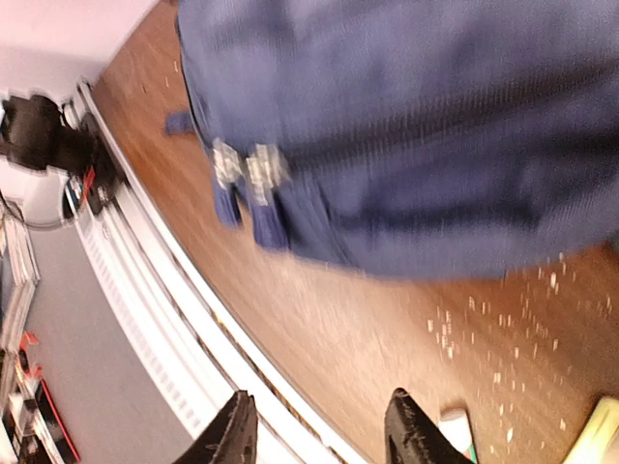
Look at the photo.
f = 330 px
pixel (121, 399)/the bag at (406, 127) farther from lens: Pixel (121, 399)
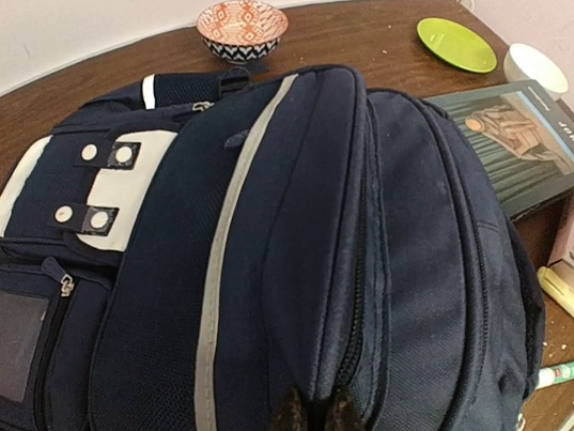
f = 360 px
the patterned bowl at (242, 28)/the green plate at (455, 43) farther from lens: The green plate
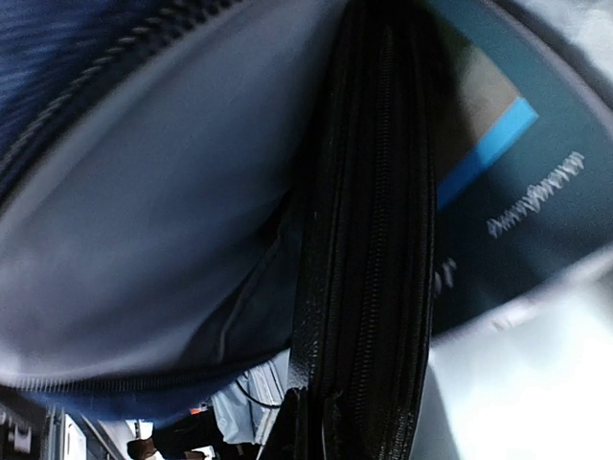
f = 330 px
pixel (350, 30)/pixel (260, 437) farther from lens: Pixel (260, 437)
